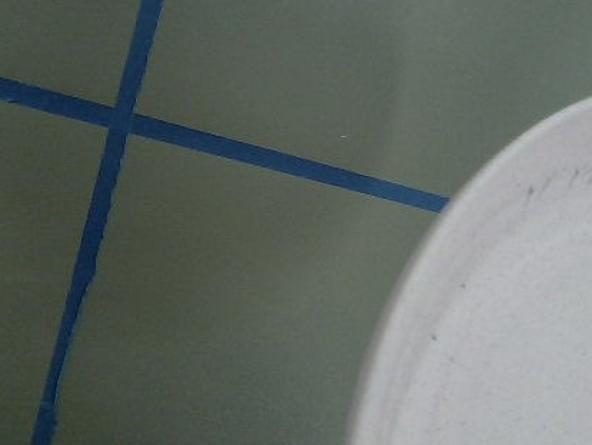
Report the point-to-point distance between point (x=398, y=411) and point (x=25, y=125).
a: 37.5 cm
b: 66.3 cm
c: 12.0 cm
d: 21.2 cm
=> d: 21.2 cm
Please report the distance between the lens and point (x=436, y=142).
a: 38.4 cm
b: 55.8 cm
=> a: 38.4 cm
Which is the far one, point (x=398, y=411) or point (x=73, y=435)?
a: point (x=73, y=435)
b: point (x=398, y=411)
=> a: point (x=73, y=435)
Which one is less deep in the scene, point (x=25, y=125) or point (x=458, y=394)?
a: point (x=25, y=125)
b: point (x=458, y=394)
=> b: point (x=458, y=394)
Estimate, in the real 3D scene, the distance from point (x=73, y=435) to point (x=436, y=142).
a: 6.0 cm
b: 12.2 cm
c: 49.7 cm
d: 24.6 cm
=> d: 24.6 cm
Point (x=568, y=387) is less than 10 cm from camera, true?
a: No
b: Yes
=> a: No
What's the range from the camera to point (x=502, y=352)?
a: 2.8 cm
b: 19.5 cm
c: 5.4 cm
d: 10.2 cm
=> b: 19.5 cm
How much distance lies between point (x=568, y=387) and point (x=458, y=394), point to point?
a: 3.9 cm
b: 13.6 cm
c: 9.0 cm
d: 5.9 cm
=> a: 3.9 cm
